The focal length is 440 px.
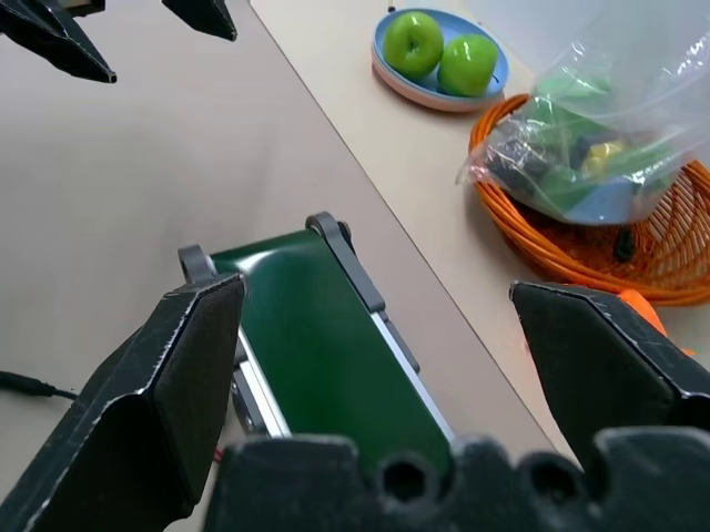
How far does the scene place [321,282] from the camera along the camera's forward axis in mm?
301

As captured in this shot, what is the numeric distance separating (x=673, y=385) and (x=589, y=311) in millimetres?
18

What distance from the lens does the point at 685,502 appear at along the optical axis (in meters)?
0.047

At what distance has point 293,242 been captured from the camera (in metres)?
0.316

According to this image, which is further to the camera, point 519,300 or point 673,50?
point 673,50

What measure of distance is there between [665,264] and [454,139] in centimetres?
25.9

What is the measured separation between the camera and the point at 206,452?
7.4 centimetres

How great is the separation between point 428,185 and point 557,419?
0.410 metres

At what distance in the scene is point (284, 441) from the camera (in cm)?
5.1

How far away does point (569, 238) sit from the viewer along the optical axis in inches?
16.36

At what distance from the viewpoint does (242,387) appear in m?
0.243

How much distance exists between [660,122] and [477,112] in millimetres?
258

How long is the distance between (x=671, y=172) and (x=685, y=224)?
0.358ft

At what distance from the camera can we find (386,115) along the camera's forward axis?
1.715 ft

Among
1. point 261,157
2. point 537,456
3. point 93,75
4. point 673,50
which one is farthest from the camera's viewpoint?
point 261,157

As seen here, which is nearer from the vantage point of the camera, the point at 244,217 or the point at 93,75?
the point at 93,75

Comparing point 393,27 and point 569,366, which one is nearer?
point 569,366

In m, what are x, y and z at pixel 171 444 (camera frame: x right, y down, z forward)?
(-0.025, 0.026, 0.062)

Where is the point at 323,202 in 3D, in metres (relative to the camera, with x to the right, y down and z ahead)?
(-0.025, -0.061, 0.428)

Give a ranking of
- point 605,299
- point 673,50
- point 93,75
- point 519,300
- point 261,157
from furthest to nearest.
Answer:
point 261,157, point 673,50, point 93,75, point 519,300, point 605,299

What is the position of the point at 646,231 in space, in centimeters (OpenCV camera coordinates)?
(30.1, -3.4, 43.9)

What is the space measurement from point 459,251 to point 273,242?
0.201 metres

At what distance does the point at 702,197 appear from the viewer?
0.425 meters
